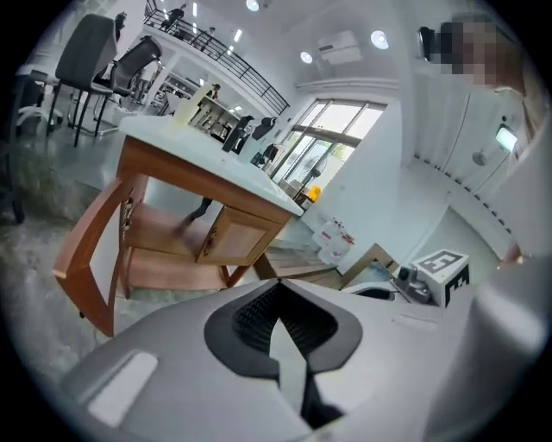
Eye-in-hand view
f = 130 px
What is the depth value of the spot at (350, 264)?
2.32 m.

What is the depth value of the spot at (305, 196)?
3.08 m.

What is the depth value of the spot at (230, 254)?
0.51 m.

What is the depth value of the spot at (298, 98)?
4.78 m.

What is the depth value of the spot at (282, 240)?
1.39 m.

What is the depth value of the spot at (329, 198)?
2.94 m.

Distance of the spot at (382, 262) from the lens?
1.92 m.

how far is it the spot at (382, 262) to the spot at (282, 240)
1.98 m.

